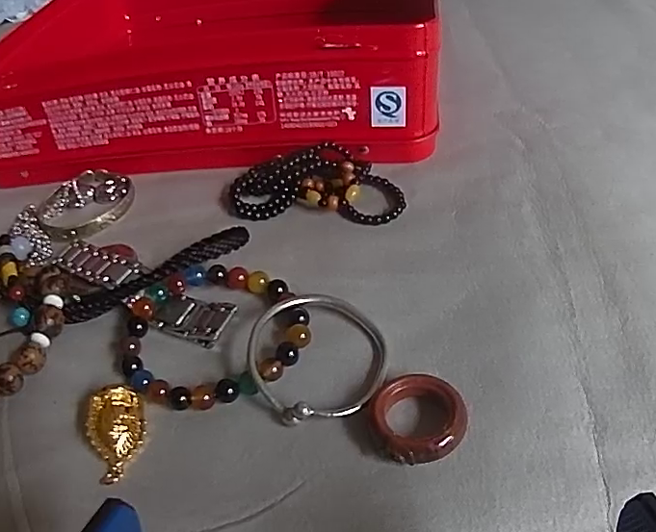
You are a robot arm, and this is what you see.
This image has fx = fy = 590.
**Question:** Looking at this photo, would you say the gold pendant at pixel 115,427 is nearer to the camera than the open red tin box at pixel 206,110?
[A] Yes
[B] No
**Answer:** A

